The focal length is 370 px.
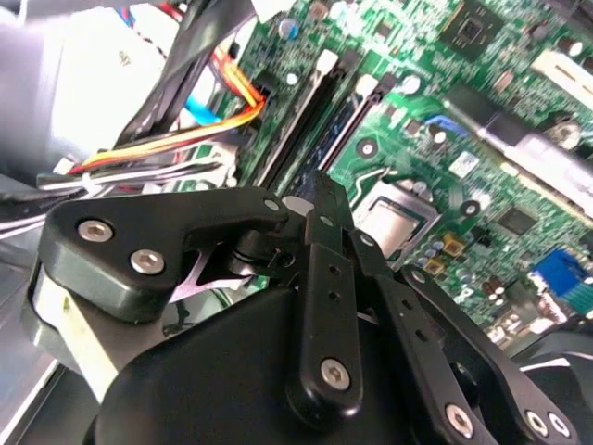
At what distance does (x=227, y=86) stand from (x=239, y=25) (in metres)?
0.04

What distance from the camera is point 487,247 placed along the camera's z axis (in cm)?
22.3

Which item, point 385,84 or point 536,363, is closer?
point 385,84

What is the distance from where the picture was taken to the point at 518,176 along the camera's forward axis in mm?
128

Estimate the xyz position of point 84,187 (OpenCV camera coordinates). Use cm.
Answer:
(-9.2, -1.4, 15.9)

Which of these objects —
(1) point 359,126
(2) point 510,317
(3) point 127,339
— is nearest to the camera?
(3) point 127,339

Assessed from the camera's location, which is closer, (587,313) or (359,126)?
(359,126)

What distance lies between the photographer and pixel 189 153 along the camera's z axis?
17.3 cm

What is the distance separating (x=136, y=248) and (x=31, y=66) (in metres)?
0.19

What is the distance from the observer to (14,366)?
0.489 feet

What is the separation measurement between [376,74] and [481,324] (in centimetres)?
20.1

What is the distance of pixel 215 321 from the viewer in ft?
0.24

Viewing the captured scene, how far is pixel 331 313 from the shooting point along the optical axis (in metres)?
0.08

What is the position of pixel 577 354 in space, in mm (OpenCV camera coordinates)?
(147, 70, 189)

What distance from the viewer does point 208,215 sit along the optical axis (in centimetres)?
9.9

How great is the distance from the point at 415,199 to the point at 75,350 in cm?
18.2

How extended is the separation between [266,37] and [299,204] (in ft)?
0.28

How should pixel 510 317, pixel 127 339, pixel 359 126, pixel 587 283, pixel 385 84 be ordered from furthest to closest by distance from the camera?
pixel 510 317
pixel 587 283
pixel 359 126
pixel 385 84
pixel 127 339

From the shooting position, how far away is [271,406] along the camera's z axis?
61mm

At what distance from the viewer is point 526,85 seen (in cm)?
17.8

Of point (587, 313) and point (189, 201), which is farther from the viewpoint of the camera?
point (587, 313)

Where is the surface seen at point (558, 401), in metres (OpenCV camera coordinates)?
(0.134, 0.093, 0.184)

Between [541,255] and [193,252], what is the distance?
23.0 centimetres
